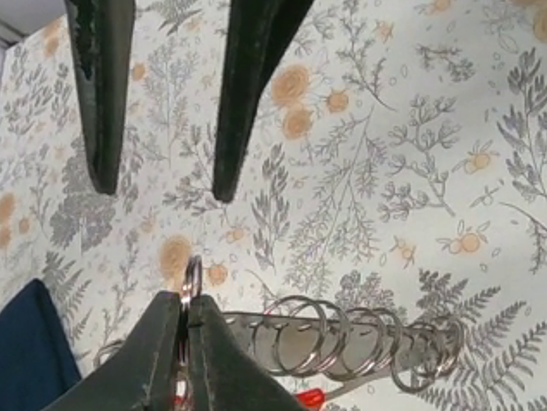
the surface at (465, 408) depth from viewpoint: 42.4 centimeters
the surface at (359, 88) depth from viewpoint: 55.1 centimeters
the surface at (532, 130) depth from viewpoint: 46.2 centimeters
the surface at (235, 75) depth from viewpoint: 14.2 centimeters
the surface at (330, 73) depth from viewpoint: 57.3 centimeters
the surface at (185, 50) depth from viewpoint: 69.1 centimeters
